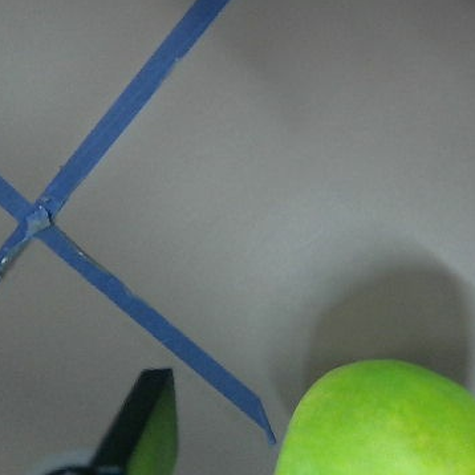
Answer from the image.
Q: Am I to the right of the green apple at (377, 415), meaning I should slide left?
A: Nope.
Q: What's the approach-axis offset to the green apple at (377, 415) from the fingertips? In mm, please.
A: 50 millimetres along the approach axis.
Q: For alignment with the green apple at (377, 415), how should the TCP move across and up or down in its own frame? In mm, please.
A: You'd move 10 millimetres to the right and 38 millimetres down.
